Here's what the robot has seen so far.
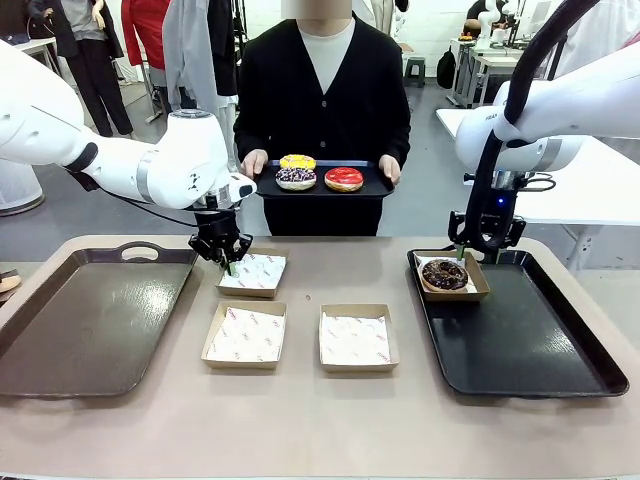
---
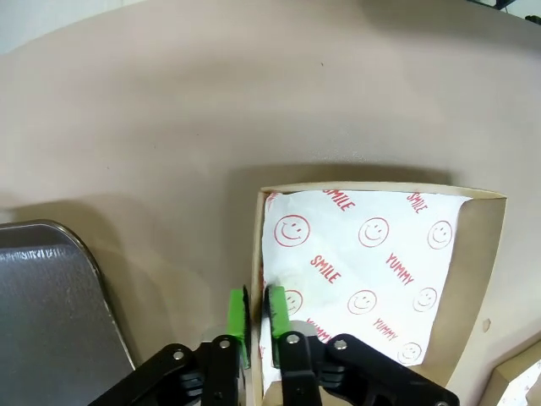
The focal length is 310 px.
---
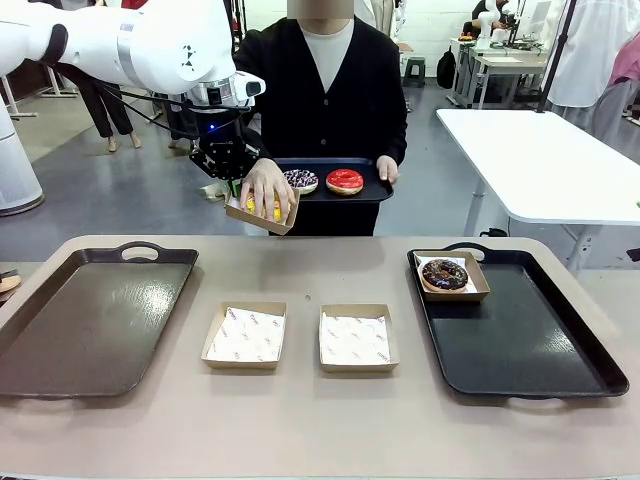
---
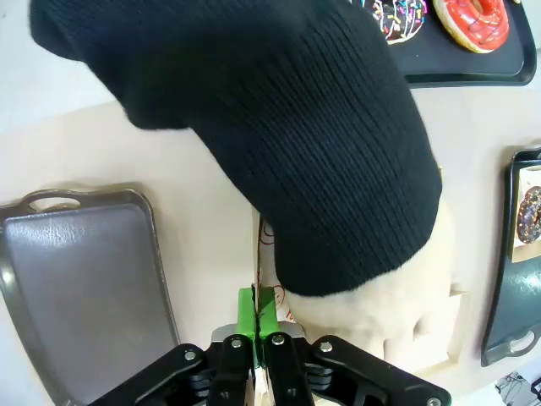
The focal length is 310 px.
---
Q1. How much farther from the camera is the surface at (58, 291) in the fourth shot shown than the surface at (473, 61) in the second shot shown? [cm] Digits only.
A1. 20.5

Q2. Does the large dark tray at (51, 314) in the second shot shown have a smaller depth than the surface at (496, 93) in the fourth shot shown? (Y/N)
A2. Y

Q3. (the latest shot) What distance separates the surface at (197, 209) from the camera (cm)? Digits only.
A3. 34.8

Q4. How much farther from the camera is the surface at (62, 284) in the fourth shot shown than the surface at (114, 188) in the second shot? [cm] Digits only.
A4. 20.1

